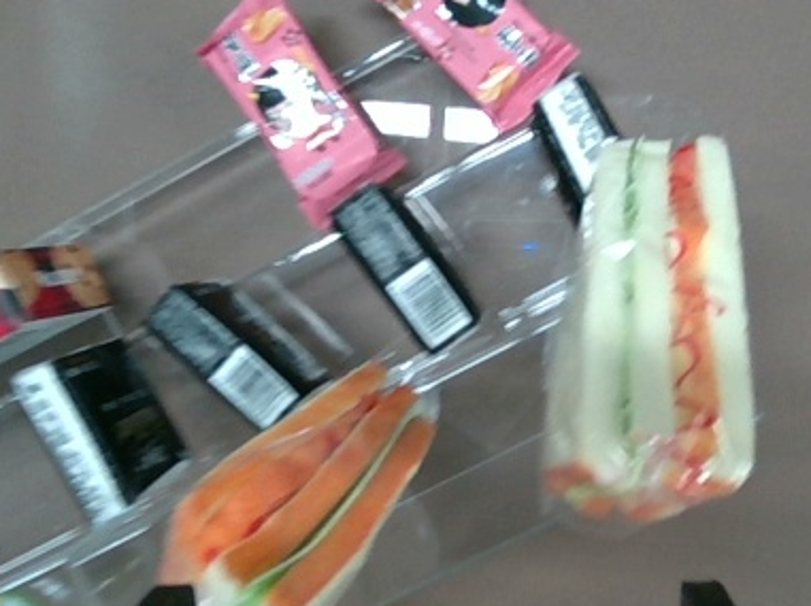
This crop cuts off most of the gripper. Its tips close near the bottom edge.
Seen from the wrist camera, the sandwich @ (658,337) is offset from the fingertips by 58 millimetres to the right.
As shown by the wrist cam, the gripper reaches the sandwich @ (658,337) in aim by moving up.
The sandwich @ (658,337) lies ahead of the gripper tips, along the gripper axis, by 99 millimetres.
